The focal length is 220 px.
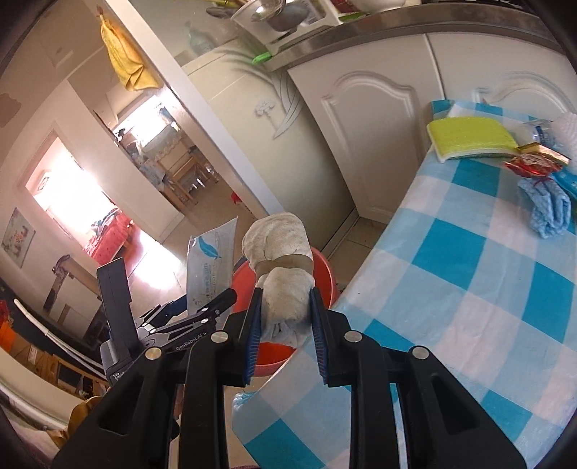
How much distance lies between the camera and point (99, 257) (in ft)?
9.00

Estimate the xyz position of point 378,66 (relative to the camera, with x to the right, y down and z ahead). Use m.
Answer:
(0.187, -0.364, 0.337)

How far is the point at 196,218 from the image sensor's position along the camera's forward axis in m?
2.14

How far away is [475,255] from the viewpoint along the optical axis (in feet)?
0.45

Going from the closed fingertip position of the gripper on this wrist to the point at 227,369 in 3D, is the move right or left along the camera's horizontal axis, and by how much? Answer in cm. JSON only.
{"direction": "left", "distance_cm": 2.2}

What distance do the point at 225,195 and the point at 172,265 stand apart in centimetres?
84.6

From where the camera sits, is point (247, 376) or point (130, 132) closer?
point (247, 376)

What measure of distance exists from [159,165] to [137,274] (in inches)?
50.35

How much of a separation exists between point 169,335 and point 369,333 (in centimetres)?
16.5

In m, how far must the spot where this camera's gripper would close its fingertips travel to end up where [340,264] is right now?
0.81

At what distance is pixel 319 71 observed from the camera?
444 millimetres

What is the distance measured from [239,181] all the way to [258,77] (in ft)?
1.11

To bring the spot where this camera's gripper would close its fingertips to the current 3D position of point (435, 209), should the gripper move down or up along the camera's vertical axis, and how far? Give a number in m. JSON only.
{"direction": "up", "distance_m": 0.066}

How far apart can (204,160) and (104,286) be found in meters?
2.64

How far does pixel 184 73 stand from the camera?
394 mm

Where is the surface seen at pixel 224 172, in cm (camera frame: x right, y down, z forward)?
(-22.4, -22.4, 70.9)

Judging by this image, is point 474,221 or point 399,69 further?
point 399,69

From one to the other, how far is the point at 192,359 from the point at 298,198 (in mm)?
755

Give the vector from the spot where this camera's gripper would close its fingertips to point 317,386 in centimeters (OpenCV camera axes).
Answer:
(2.0, 7.7, 1.4)

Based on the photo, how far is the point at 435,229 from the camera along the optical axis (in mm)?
173

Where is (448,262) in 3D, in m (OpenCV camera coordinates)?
(0.131, 0.019, 0.150)

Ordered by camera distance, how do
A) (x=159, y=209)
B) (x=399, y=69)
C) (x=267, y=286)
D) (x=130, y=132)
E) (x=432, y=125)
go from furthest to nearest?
(x=130, y=132) → (x=159, y=209) → (x=399, y=69) → (x=432, y=125) → (x=267, y=286)

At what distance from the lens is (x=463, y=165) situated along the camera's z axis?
0.19 metres

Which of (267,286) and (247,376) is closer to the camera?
(247,376)

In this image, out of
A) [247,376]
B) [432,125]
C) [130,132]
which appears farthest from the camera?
[130,132]

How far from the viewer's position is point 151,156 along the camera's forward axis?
1.84 metres

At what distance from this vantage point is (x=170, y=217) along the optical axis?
2.30m
